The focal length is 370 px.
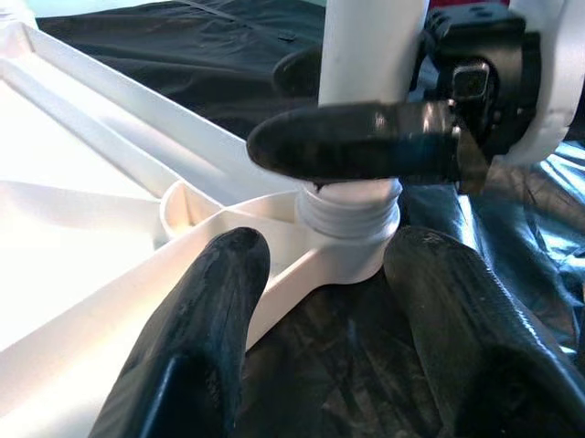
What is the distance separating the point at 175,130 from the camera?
0.822 ft

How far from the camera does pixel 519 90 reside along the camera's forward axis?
11.5cm

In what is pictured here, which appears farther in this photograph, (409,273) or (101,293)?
(101,293)

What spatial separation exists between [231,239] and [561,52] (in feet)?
0.356

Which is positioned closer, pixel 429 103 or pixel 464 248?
pixel 464 248

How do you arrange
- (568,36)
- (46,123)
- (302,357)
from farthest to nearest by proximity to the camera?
1. (46,123)
2. (302,357)
3. (568,36)

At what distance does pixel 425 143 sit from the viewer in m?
0.112

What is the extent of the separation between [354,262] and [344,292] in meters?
0.018

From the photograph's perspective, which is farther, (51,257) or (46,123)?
(46,123)

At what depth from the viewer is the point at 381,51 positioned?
5.13 inches

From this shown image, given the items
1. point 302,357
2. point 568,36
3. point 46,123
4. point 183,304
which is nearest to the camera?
point 183,304

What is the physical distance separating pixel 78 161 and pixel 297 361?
0.194 meters

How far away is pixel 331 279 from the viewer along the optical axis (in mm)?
180

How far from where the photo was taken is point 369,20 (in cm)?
12.6

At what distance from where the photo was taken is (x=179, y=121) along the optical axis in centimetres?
24.3

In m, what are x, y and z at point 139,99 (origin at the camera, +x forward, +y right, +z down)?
(0.268, -0.113, -0.087)

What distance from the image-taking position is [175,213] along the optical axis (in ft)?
0.593

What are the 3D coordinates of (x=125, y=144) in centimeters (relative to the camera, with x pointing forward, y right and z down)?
(22.5, -10.3, -4.5)

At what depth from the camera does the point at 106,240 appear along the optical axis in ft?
0.617

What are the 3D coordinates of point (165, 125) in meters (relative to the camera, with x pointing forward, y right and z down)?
(0.255, -0.089, -0.064)

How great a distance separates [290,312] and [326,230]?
42mm

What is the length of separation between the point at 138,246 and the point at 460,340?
0.163 meters
